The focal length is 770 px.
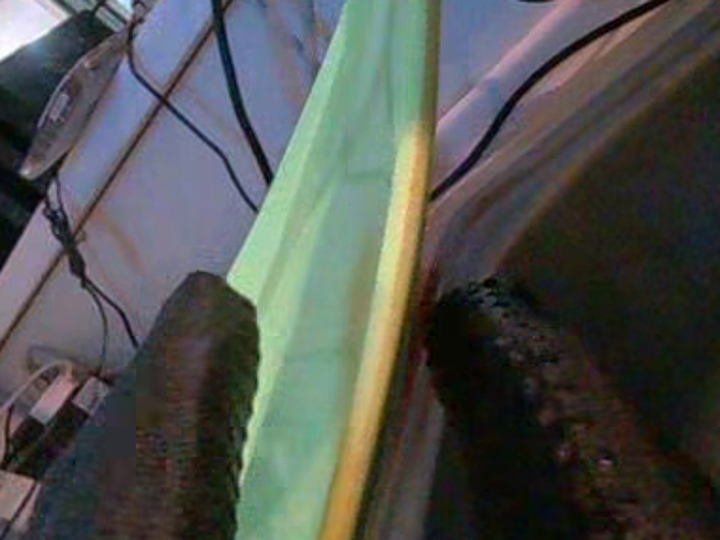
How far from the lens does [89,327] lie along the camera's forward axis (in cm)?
74.5

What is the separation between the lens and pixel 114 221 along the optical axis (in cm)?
64.1

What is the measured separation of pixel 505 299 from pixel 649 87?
1.093ft

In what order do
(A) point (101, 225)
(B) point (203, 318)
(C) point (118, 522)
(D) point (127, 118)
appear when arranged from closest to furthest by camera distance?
(C) point (118, 522) → (B) point (203, 318) → (D) point (127, 118) → (A) point (101, 225)

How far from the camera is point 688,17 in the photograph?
391mm

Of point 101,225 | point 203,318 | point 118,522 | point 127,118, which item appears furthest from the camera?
point 101,225

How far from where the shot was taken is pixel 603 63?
0.44 meters

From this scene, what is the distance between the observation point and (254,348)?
90 mm

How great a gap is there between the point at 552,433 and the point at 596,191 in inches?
13.91

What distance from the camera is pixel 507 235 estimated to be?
418 mm

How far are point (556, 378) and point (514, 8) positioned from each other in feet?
1.41

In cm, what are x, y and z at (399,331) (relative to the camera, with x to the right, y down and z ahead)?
(0.4, 0.7, 8.9)

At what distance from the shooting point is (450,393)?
3.53 inches

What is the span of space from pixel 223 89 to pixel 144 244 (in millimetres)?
190

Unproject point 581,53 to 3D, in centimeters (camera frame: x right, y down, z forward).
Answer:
(13.0, -12.8, 45.7)

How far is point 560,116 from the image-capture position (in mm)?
445

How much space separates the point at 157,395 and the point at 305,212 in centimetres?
13.5

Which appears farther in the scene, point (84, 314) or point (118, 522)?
point (84, 314)

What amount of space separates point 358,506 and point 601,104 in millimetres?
373

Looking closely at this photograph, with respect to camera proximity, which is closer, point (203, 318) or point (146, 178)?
point (203, 318)

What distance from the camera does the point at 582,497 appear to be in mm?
67

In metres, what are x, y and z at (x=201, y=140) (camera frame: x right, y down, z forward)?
(-0.120, -0.097, 0.556)

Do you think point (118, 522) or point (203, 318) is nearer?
point (118, 522)
